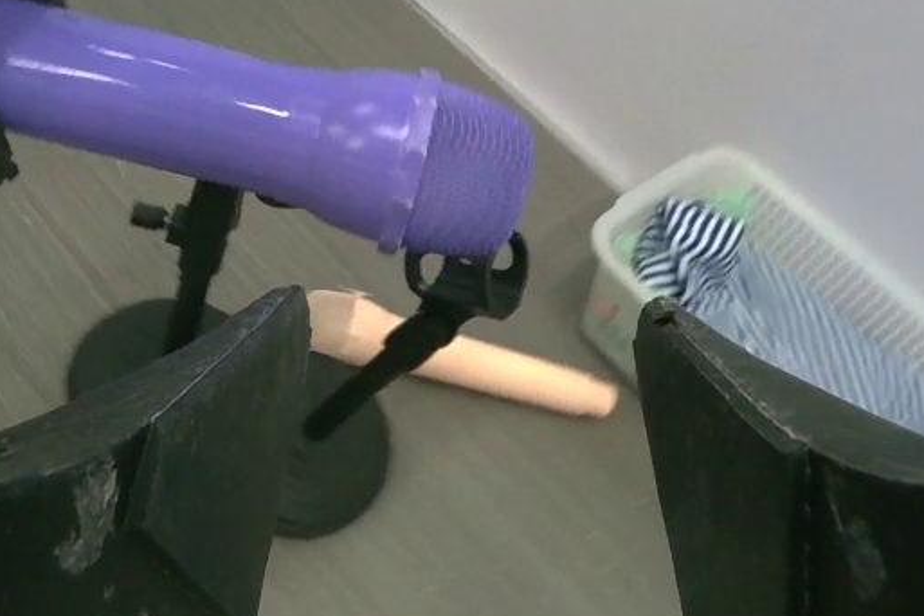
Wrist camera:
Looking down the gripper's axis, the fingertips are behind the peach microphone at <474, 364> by 19 cm.
